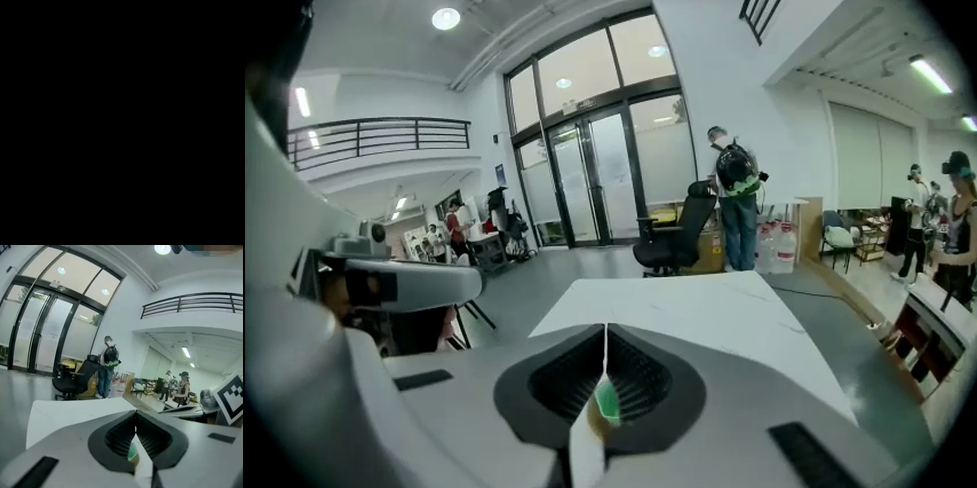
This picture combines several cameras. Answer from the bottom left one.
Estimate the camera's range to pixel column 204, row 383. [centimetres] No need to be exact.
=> It's roughly 356 cm from the lens.
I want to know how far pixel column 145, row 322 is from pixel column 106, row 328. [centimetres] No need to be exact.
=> The distance is about 134 cm.
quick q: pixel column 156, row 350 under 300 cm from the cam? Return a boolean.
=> false
